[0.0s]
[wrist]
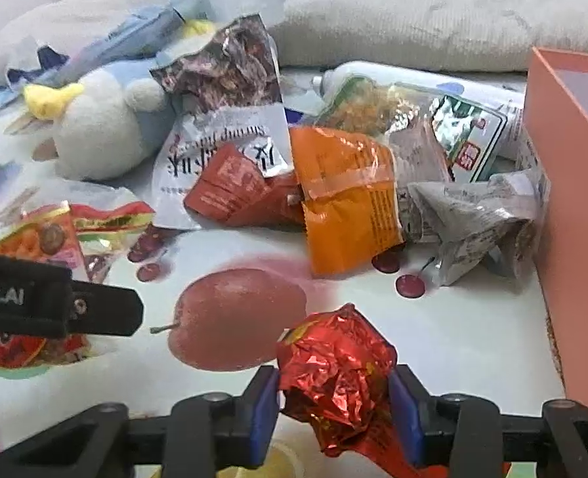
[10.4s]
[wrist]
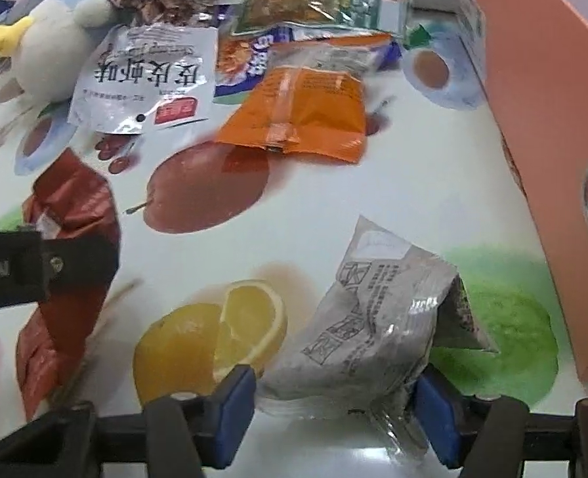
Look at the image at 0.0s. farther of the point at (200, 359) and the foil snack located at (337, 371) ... The point at (200, 359).
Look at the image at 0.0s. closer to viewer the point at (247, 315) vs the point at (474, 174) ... The point at (247, 315).
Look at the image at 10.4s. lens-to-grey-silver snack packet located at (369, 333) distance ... 13.3 cm.
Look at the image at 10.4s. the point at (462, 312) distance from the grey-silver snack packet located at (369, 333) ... 3.2 cm.
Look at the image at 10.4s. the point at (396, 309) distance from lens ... 13.4 cm.
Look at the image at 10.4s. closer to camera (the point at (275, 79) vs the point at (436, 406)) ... The point at (436, 406).
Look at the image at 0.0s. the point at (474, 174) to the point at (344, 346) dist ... 24.5 cm.
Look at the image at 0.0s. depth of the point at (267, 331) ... 27.1 cm.
